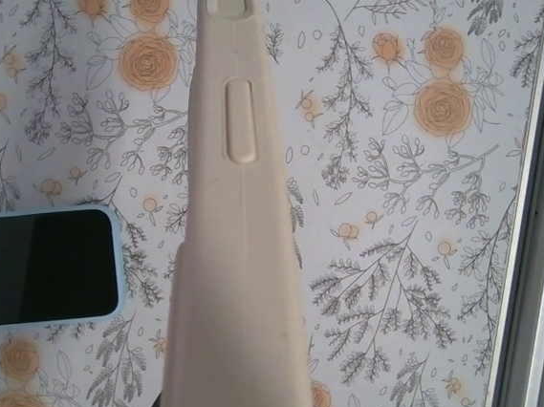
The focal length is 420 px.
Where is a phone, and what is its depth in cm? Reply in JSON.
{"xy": [18, 267], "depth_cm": 26.8}
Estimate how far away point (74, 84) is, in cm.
27.8
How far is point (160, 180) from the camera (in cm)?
28.0
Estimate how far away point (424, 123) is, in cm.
28.2
